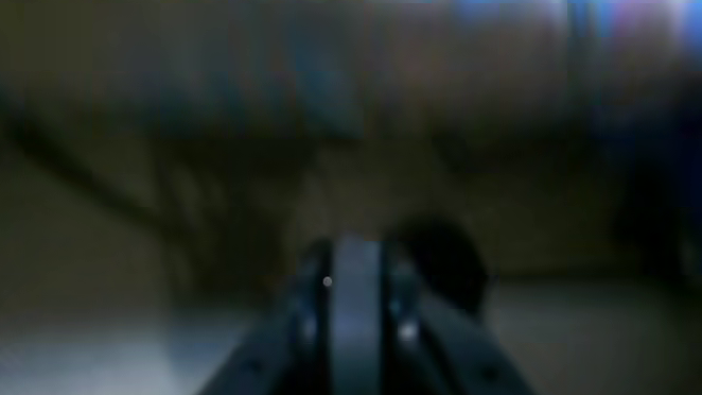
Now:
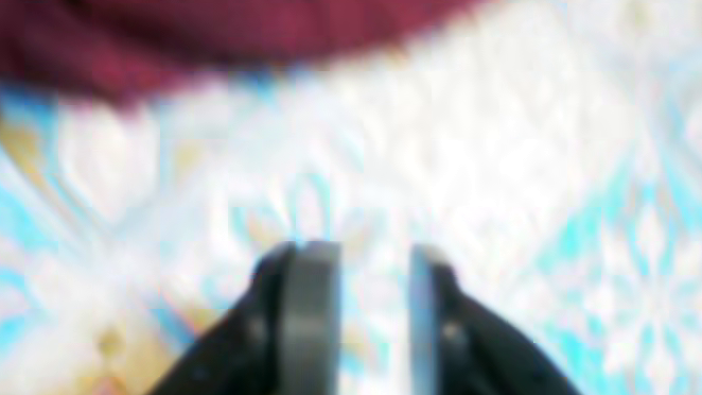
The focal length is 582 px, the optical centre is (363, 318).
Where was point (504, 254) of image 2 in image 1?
out of view
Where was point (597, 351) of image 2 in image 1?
out of view
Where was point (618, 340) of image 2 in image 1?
out of view
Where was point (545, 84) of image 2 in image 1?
out of view
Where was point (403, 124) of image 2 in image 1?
out of view
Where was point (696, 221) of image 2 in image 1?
out of view
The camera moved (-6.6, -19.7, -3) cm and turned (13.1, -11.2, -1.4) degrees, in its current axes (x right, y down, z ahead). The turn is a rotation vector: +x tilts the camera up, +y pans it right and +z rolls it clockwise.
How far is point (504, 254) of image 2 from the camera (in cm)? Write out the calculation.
Match in image 1: out of view, so can't triangulate
Depth by eye: about 19.0 cm
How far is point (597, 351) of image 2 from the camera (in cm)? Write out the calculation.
Match in image 1: out of view, so can't triangulate
Depth by eye: about 19.2 cm
